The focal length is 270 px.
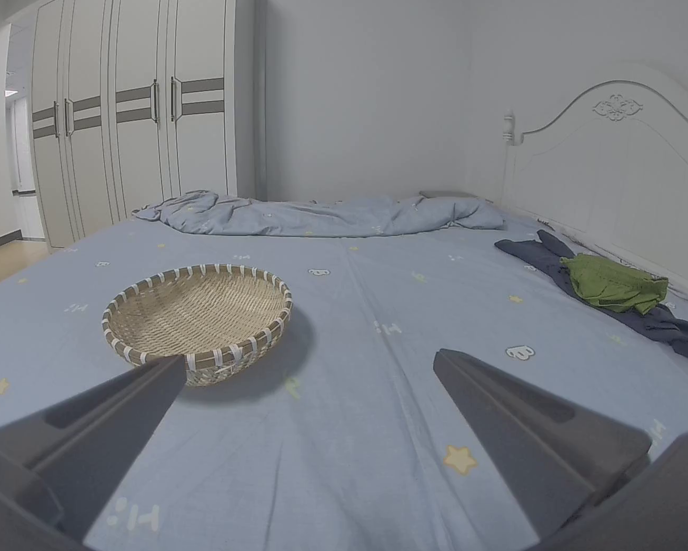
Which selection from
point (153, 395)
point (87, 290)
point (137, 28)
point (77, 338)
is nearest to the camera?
point (153, 395)

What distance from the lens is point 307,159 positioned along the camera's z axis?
1748 mm

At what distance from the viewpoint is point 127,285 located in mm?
509

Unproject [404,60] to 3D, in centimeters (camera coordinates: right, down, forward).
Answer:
(46.6, -144.6, 150.8)

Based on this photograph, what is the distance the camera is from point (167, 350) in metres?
0.353

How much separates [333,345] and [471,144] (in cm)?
195.5

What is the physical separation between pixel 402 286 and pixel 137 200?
153.0cm

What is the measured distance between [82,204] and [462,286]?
80.47 inches

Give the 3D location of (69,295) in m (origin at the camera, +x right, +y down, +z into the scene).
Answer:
(-0.601, 0.074, 0.429)

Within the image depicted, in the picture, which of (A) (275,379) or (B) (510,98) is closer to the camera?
(A) (275,379)

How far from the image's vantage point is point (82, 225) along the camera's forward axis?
1.266m

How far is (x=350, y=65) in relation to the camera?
1.489m

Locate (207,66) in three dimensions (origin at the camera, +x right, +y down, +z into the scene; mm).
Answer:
(-671, -1034, 1003)

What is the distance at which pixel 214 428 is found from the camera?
0.889 feet

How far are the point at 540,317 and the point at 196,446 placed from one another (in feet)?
2.007

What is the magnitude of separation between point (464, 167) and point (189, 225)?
192.4cm

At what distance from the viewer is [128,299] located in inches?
14.20

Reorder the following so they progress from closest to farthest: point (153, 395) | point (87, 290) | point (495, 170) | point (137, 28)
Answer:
point (153, 395), point (87, 290), point (137, 28), point (495, 170)

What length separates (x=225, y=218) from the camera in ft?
3.025

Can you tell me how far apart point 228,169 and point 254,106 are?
0.629m

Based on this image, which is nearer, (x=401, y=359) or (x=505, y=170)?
(x=401, y=359)

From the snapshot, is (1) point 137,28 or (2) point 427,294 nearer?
(2) point 427,294

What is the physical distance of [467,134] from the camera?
1795mm
